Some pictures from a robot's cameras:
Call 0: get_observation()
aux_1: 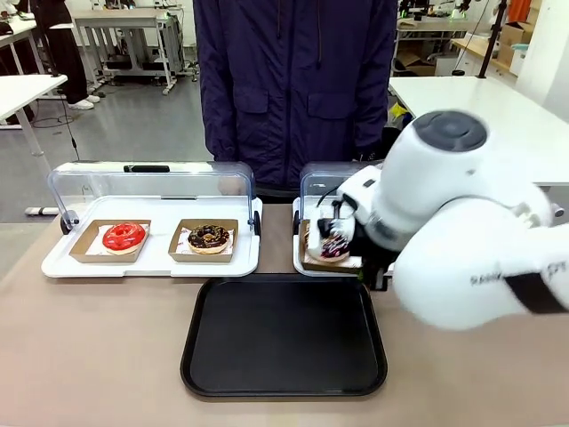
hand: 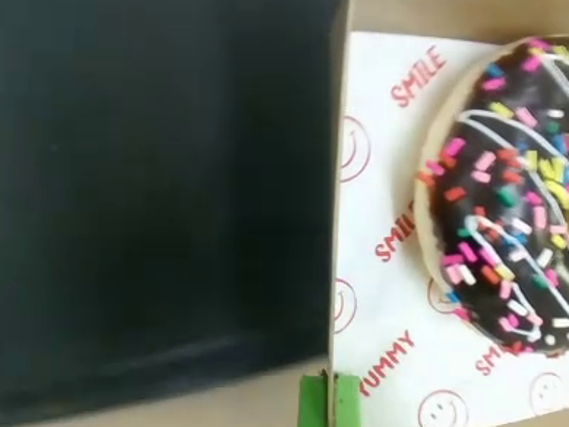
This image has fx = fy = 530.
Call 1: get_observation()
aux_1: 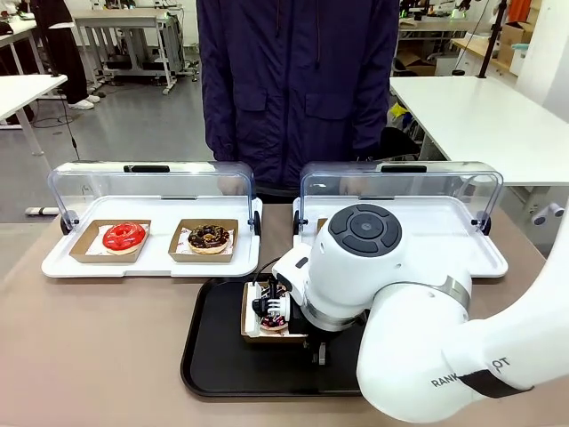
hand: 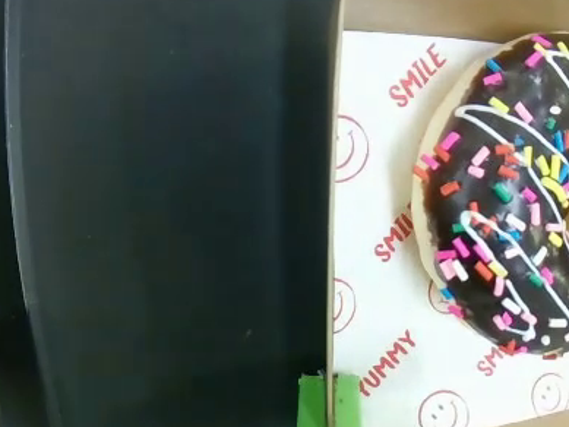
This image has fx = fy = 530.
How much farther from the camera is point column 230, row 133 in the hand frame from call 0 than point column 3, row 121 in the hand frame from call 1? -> 9.2 cm
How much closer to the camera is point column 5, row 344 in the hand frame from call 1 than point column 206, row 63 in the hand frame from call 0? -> 8.0 cm
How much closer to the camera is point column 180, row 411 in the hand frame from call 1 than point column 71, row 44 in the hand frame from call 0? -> 4.1 cm
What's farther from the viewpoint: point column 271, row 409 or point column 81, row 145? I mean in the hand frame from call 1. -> point column 271, row 409
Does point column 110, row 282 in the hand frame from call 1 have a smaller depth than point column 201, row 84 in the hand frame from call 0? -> yep
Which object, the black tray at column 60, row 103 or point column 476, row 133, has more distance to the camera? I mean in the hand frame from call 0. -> the black tray at column 60, row 103
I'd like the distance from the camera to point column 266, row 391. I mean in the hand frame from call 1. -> roughly 15.8 cm
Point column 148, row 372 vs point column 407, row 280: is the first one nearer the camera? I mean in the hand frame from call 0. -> nope
